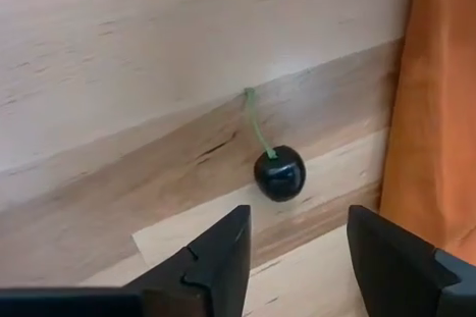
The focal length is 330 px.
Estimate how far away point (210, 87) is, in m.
0.150
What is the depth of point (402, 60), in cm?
17.7
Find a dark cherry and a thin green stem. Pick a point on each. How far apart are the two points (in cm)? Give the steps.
Dark cherry: at (280, 172), depth: about 14.9 cm
Thin green stem: at (249, 91), depth: about 15.6 cm
Gap across the image: about 4.1 cm
Depth gap = 15.6 - 14.9 = 0.7 cm
Total distance = sqrt(gap across the image^2 + depth gap^2) = sqrt(4.1^2 + 0.7^2) = 4.2 cm
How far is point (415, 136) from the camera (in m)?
0.171
